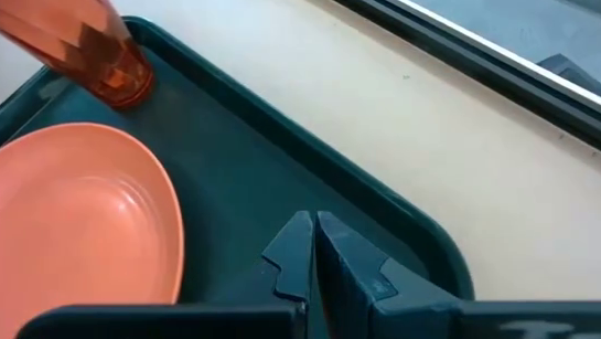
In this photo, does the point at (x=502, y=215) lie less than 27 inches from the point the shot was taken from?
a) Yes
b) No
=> a
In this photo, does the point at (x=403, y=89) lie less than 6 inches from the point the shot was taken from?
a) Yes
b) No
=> b
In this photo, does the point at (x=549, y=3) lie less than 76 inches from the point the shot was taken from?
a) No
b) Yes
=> b
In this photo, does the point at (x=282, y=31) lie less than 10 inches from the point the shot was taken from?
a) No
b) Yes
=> a
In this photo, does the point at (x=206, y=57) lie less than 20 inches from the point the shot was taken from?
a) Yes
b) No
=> a
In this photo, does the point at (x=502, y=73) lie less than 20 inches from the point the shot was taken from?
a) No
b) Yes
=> b
